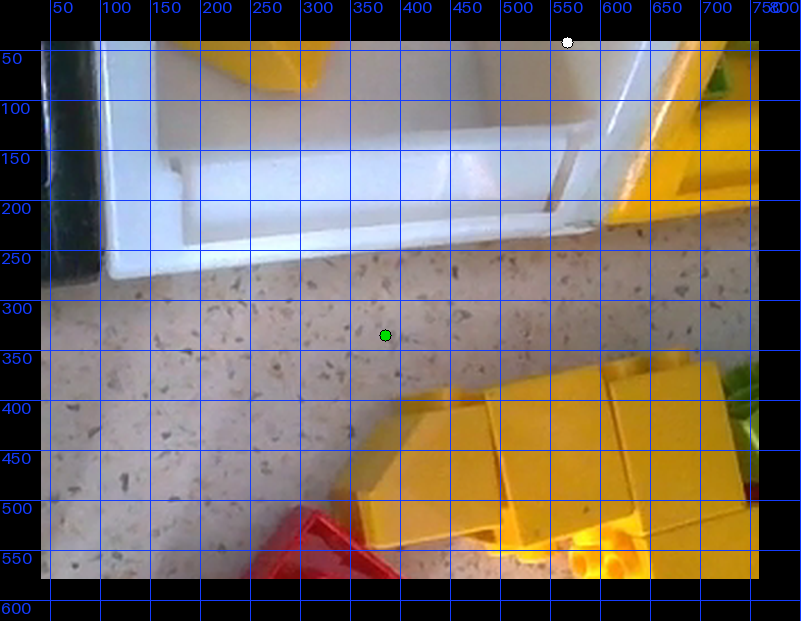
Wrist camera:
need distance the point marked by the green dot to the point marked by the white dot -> Somewhere around 82 mm.
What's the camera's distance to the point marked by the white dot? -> Approximately 216 mm.
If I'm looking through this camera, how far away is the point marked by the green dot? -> Approximately 233 mm.
